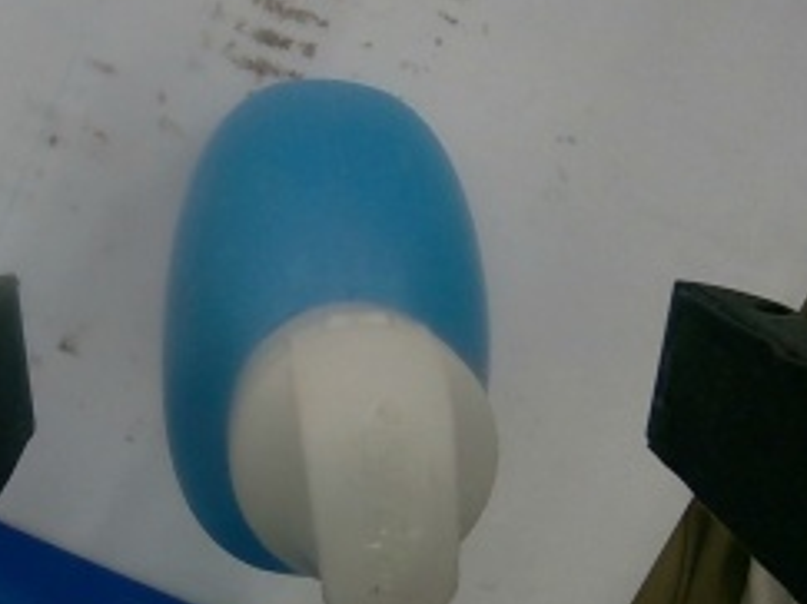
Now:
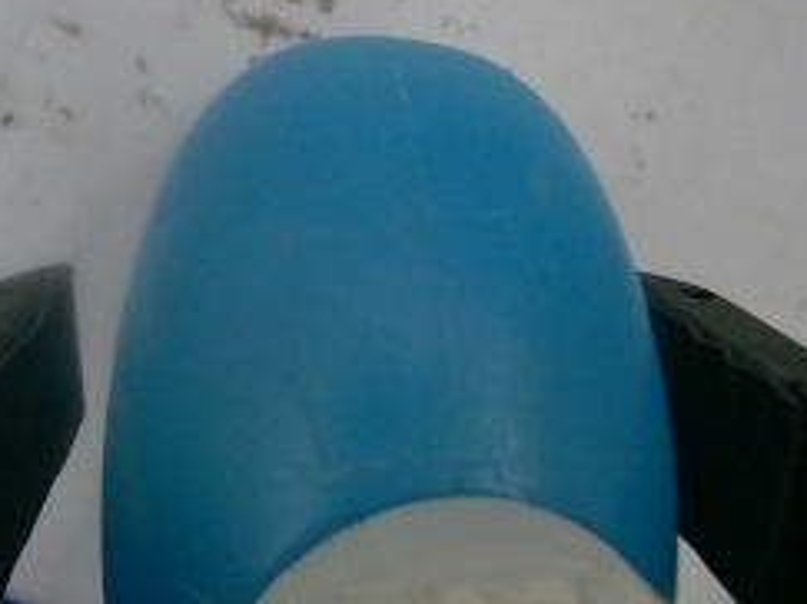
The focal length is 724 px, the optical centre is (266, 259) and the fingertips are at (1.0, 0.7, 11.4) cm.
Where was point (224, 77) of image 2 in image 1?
[227, 108]
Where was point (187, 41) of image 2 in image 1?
[198, 79]
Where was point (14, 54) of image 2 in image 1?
[60, 89]
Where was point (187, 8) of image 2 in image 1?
[198, 53]
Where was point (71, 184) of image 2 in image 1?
[103, 192]
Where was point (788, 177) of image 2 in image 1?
[687, 190]
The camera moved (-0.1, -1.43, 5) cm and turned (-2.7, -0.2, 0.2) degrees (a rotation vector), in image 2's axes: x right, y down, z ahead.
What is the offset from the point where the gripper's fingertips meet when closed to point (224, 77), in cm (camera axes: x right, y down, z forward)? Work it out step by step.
Same point in image 1: (227, 108)
Lens distortion: small
Without the rotation = (227, 108) rotated by (2.7, 0.2, -0.2) degrees = (229, 72)
Parallax in x = 229 - 224 = 5 px, too small to triangulate
Estimated depth ≈ 21.0 cm
Right of the camera = (x - centre x) · depth / focal length = (224 - 266) · 21.0 / 724 = -1.2 cm
Down from the camera = (y - centre y) · depth / focal length = (77 - 259) · 21.0 / 724 = -5.3 cm
Offset = (right, down, depth) - fingertips = (-1.2, -5.3, 21.0) - (1.0, 0.7, 11.4) = (-2.2, -6.0, 9.6) cm
If I closed now, would that point be between the fingertips? no
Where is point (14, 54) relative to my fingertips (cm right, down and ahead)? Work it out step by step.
Same point in image 1: (60, 89)
Lens distortion: small
Without the rotation = (60, 89) rotated by (2.7, 0.2, -0.2) degrees = (60, 53)
Parallax in x = 60 - 14 = 46 px
Pixels from centre = 60 - 266 = -206 px
Depth = (focal length · move right - pixels from centre · move ahead) / parallax = (724 · (-0.1) - (-206) · 5) / 46 = (-72.4 - (-1030)) / 46 = 957.6 / 46 = 20.8 cm
Right of the camera = (x - centre x) · depth / focal length = (14 - 266) · 20.8 / 724 = -7.2 cm
Down from the camera = (y - centre y) · depth / focal length = (54 - 259) · 20.8 / 724 = -5.9 cm
Offset = (right, down, depth) - fingertips = (-7.2, -5.9, 20.8) - (1.0, 0.7, 11.4) = (-8.2, -6.6, 9.4) cm
If I closed now, would that point be between the fingertips? no
